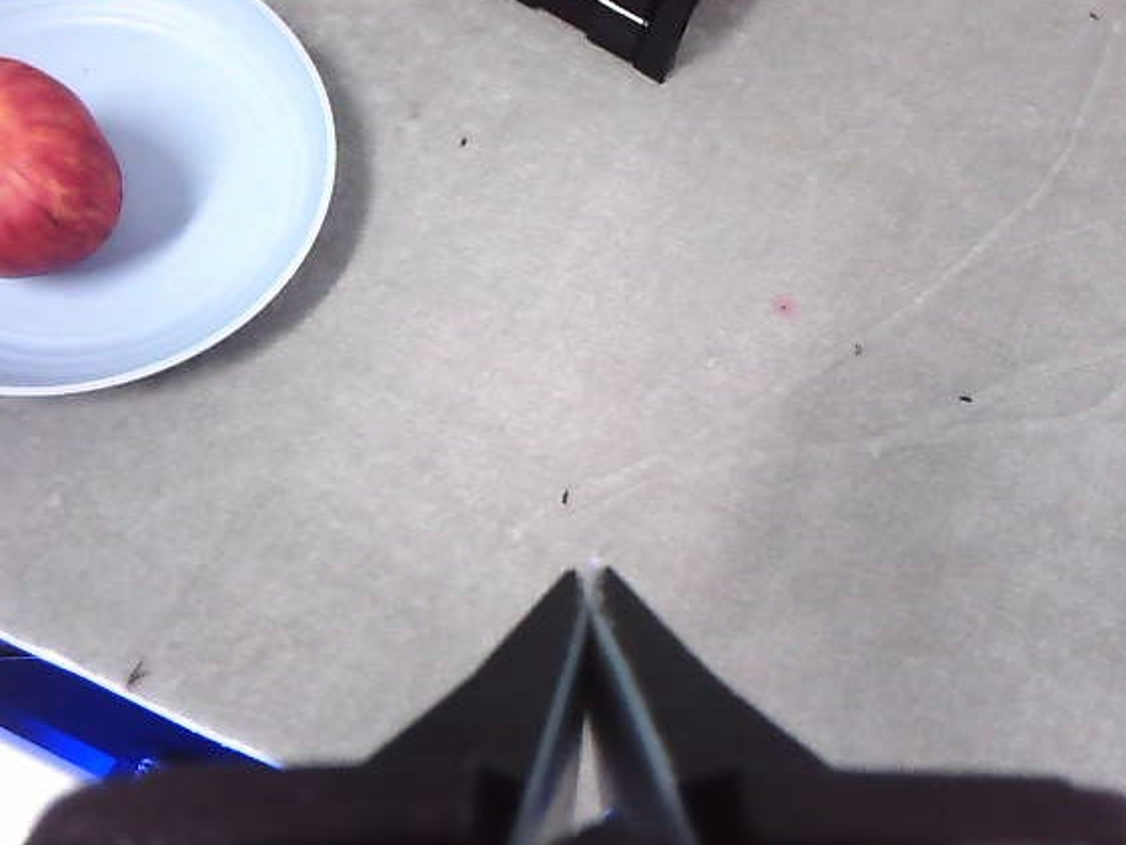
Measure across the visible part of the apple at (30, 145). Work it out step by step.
Actual span ≈ 6.9 cm
Endpoints: (30, 65), (30, 275)
Span in pixels = 275 - 65 = 210 px
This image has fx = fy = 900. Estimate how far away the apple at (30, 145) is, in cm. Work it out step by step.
Depth = focal length × actual span / span in pixels = 900 × 6.9 / 210 = 29.6 cm
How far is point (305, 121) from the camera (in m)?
0.373
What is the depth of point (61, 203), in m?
0.300
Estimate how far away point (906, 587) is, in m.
0.375
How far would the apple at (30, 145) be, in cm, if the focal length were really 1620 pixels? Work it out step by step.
Depth = focal length × actual span / span in pixels = 1620 × 6.9 / 210 = 53.2 cm
